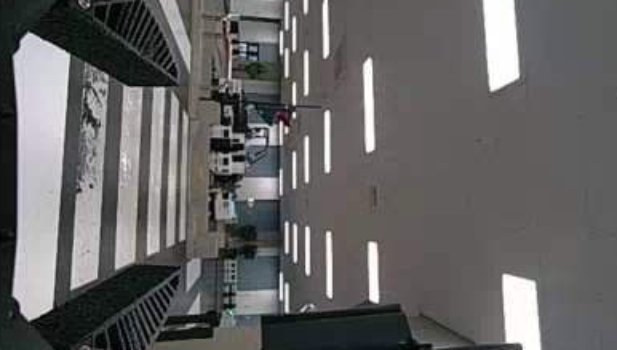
Question: Next, the distance between pixel [187, 331] and pixel [595, 85]. I need it in m.
Answer: I'd say 2.55 m.

Question: Estimate how far from the lens pixel [318, 235] is. I need it in m.
Answer: Maybe 7.64 m.

Question: Need the farther of pixel [595, 85] and pixel [224, 151] from the camera.
Answer: My answer is pixel [224, 151].

Question: What distance separates pixel [456, 238] from the camera in m?
Answer: The depth is 2.67 m.

Question: From the camera, how far is pixel [74, 258] in m?
Answer: Roughly 2.23 m.

Question: What's the camera depth reading for pixel [571, 349] in m?
Answer: That's 1.69 m.

